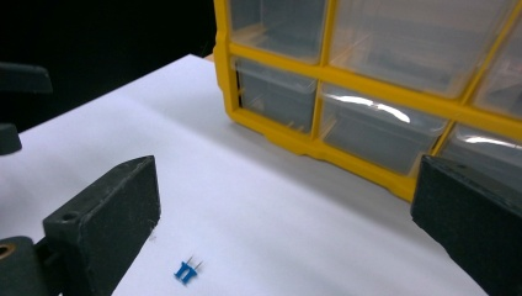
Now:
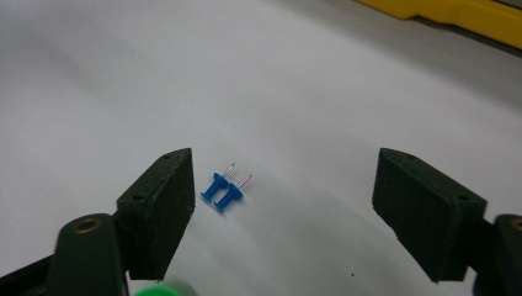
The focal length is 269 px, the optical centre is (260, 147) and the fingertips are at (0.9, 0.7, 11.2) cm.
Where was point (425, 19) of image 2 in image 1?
[309, 156]
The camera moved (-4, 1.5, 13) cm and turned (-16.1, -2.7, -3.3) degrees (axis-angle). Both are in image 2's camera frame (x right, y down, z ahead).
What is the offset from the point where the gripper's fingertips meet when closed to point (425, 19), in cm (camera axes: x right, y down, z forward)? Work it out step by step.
Match in image 1: (309, 156)
Lens distortion: small
Corrected for the turn = (309, 156) rotated by (16.1, 2.7, 3.3) degrees = (326, 82)
Disparity in x = 326 − 425 = -99 px
Pixels from centre = 326 − 260 = 66 px
Depth = (focal length × move right − pixels from centre × move ahead) ÷ disparity = (269 × (-4) − 66 × 13) ÷ (-99) = (-1076 − 858) ÷ (-99) = -1934 ÷ (-99) = 19.5 cm
Right of the camera ≈ 12.1 cm
Down from the camera ≈ -9.5 cm
From the fingertips = (right, down, depth) − fingertips = (12.1, -9.5, 19.5) − (0.9, 0.7, 11.2) = (11.2, -10.2, 8.3) cm
Is that point where the fingertips would close? no
